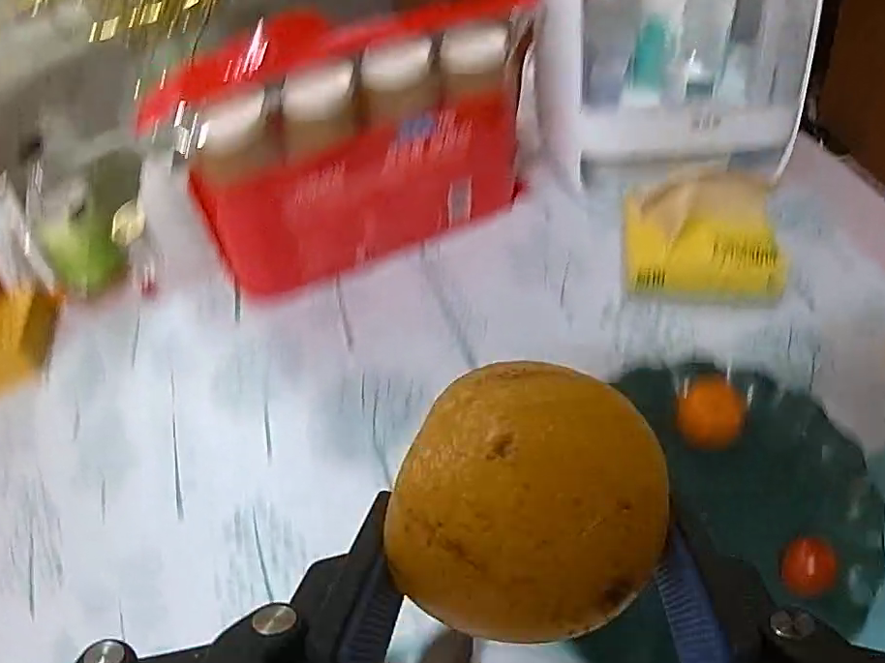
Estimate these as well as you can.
Q: If the photo were rotated 180 degrees, which side of the tomato @ (809, 564) would the large yellow-orange fruit @ (525, 525) be on, right or left?
A: right
Q: If the robot grabbed the large yellow-orange fruit @ (525, 525) when it meant to grab the tomato @ (809, 564), did it err to the right or left?
A: left
